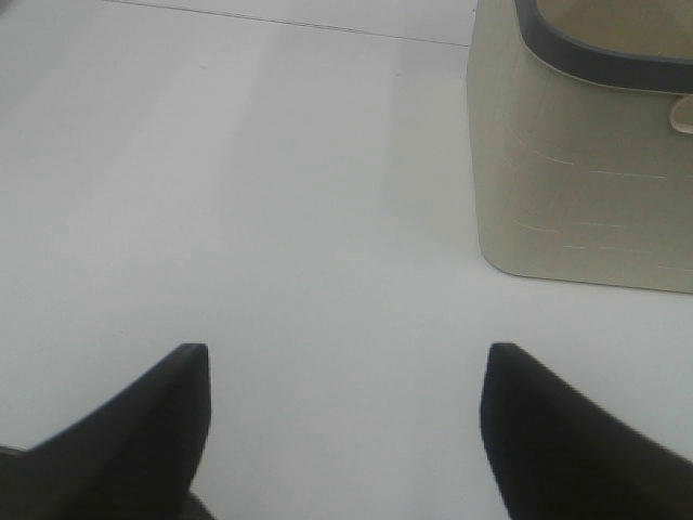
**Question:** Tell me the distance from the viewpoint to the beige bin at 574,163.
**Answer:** The beige bin at 574,163 lies at roughly 356 millimeters from the camera.

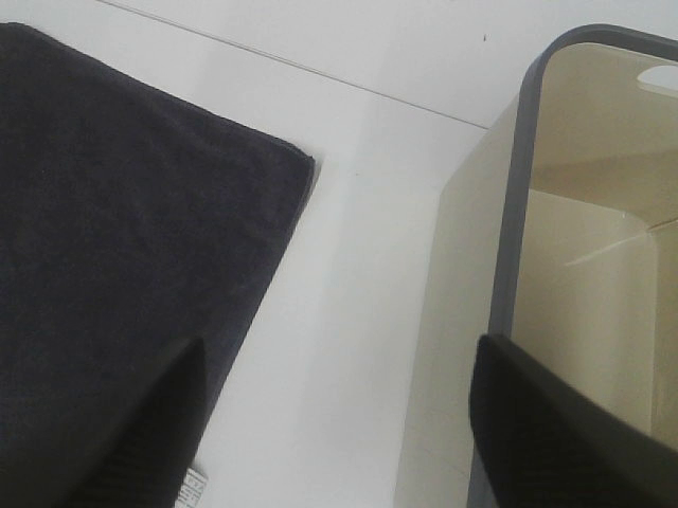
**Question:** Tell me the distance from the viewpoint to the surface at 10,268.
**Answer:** The surface at 10,268 lies at roughly 427 millimeters from the camera.

